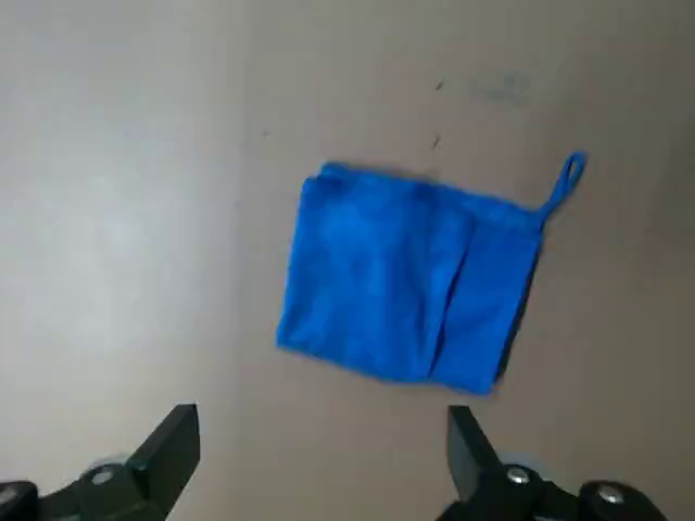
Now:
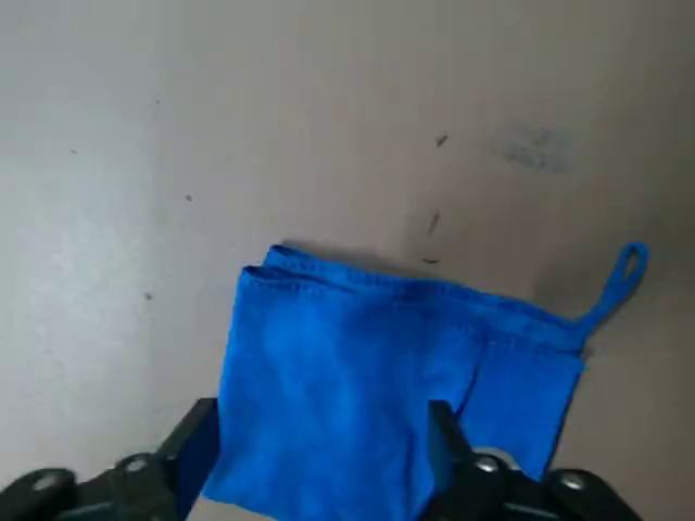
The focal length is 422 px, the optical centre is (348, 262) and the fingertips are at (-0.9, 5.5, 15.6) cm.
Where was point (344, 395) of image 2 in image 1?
[375, 266]
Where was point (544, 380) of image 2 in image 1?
[514, 252]
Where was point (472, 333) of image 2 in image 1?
[464, 220]
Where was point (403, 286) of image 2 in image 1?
[416, 187]
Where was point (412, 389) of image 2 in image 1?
[422, 261]
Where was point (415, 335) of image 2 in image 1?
[424, 222]
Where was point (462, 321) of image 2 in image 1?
[456, 212]
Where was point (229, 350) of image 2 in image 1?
[296, 237]
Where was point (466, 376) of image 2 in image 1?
[459, 251]
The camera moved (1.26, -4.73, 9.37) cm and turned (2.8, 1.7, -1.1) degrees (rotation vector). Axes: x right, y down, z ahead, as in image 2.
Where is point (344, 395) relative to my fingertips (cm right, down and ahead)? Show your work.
In image 1: (375, 266)
Lens distortion: small
With the camera's turn undone = (375, 266) rotated by (-2.8, -1.7, 1.1) degrees = (362, 287)
Parallax in y = 287 - 395 = -108 px
Pixels from centre = 287 - 262 = 25 px
Depth = (focal length * move down - pixels from centre * move ahead) / parallax = (422 * (-4.73) - 25 * 9.37) / (-108) = (-1996.06 - 234.25) / (-108) = -2230.31 / (-108) = 20.7 cm
Right of the camera = (x - centre x) * depth / focal length = (344 - 348) * 20.7 / 422 = -0.2 cm
Down from the camera = (y - centre y) * depth / focal length = (395 - 262) * 20.7 / 422 = 6.5 cm
From the fingertips = (right, down, depth) - fingertips = (-0.2, 6.5, 20.7) - (-0.9, 5.5, 15.6) = (0.7, 1.0, 5.1) cm
Would the fingertips close on that exact spot? no
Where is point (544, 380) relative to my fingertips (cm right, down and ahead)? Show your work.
In image 1: (514, 252)
Lens distortion: small
With the camera's turn undone = (514, 252) rotated by (-2.8, -1.7, 1.1) degrees = (500, 276)
Parallax in y = 276 - 380 = -104 px
Pixels from centre = 276 - 262 = 14 px
Depth = (focal length * move down - pixels from centre * move ahead) / parallax = (422 * (-4.73) - 14 * 9.37) / (-104) = (-1996.06 - 131.18) / (-104) = -2127.24 / (-104) = 20.5 cm
Right of the camera = (x - centre x) * depth / focal length = (544 - 348) * 20.5 / 422 = 9.5 cm
Down from the camera = (y - centre y) * depth / focal length = (380 - 262) * 20.5 / 422 = 5.7 cm
From the fingertips = (right, down, depth) - fingertips = (9.5, 5.7, 20.5) - (-0.9, 5.5, 15.6) = (10.4, 0.2, 4.9) cm
Would the fingertips close on that exact spot? no
